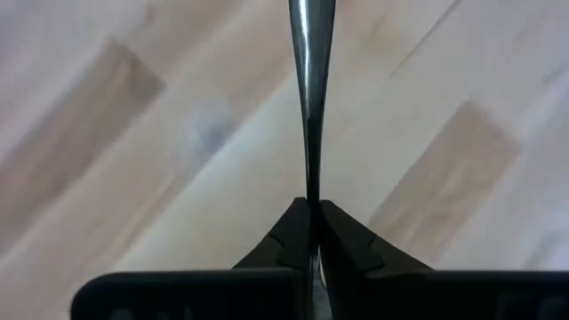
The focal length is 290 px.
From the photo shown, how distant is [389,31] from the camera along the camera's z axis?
0.170m

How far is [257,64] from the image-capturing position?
16.1 centimetres

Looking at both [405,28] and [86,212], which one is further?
[405,28]

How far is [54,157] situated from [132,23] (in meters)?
0.082

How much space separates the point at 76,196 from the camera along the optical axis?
5.78 inches

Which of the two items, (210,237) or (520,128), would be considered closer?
(210,237)

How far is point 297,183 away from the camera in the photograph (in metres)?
0.158

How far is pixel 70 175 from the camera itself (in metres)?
0.147

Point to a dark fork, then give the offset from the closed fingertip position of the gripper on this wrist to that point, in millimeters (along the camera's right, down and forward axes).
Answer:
[306, 106], offset (-4, -36, -21)

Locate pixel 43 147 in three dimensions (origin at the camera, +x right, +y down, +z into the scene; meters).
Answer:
(-0.126, -0.008, 0.147)

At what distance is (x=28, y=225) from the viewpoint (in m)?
0.144

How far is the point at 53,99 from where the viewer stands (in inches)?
5.86

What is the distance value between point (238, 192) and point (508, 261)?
0.533 ft

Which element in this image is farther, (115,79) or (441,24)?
(441,24)

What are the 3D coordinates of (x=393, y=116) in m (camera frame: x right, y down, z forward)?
(0.061, -0.027, 0.166)

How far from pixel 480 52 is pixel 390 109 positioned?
7.0 cm

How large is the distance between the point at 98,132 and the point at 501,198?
23.1 centimetres

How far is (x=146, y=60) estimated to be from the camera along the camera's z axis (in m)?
0.155
